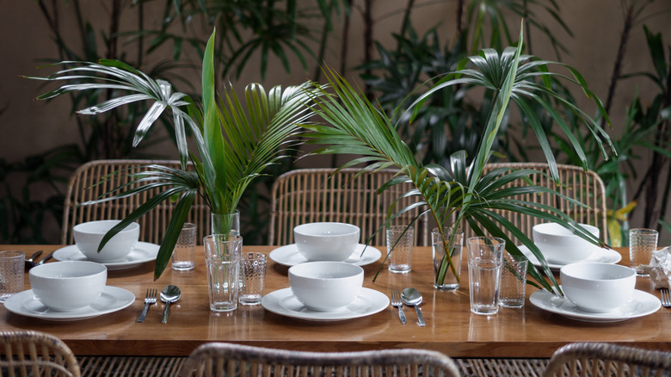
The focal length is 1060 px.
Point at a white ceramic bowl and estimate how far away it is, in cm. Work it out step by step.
Location: (68, 284)
Edges: (30, 287), (106, 281)
Apparent size = √((106 − 30)² + (287 − 281)²) = 76 px
True size ≈ 15.1 cm
Depth = focal length × true size / apparent size = 1060 × 15.1 / 76 = 210.6 cm
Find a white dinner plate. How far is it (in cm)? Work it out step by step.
Location: (615, 315)
Edges: (529, 299), (658, 308)
Apparent size = √((658 − 529)² + (308 − 299)²) = 129 px
True size ≈ 26.5 cm
Depth = focal length × true size / apparent size = 1060 × 26.5 / 129 = 217.8 cm
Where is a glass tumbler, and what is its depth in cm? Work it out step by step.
Location: (484, 273)
Edges: (483, 314), (485, 237)
Apparent size = √((485 − 483)² + (314 − 237)²) = 77 px
True size ≈ 15.9 cm
Depth = focal length × true size / apparent size = 1060 × 15.9 / 77 = 218.9 cm
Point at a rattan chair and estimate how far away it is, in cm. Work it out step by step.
Location: (337, 203)
Edges: (272, 200), (418, 208)
Apparent size = √((418 − 272)² + (208 − 200)²) = 146 px
True size ≈ 43.7 cm
Depth = focal length × true size / apparent size = 1060 × 43.7 / 146 = 317.3 cm
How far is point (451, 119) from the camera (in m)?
3.900
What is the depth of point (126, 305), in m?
2.151
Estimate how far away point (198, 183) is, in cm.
240.1
